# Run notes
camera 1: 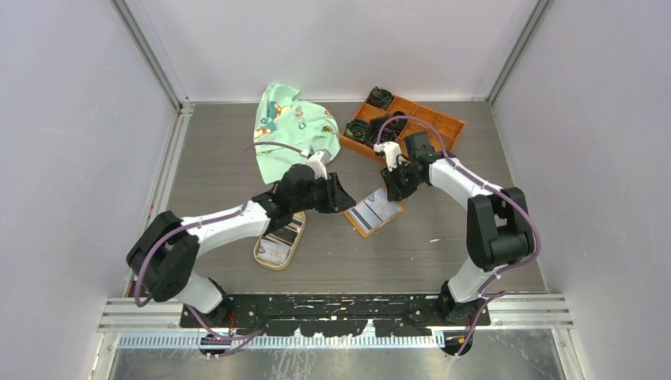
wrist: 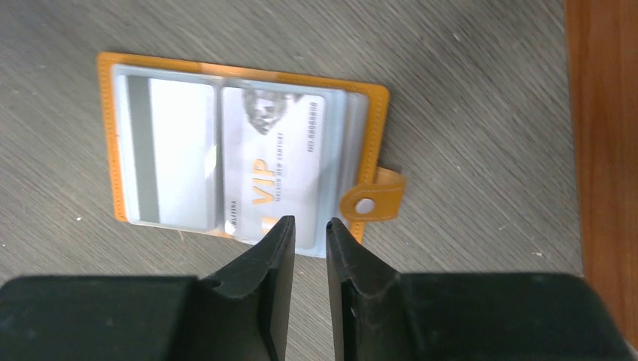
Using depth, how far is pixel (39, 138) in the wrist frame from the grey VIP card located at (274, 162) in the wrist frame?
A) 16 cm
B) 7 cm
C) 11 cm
A
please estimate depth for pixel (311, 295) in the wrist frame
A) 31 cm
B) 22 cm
B
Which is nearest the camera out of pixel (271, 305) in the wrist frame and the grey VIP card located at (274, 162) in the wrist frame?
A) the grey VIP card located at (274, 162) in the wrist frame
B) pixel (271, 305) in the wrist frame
B
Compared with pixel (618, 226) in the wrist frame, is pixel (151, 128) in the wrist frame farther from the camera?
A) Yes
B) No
A
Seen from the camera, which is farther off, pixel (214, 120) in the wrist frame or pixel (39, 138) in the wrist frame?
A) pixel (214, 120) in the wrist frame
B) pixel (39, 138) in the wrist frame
B
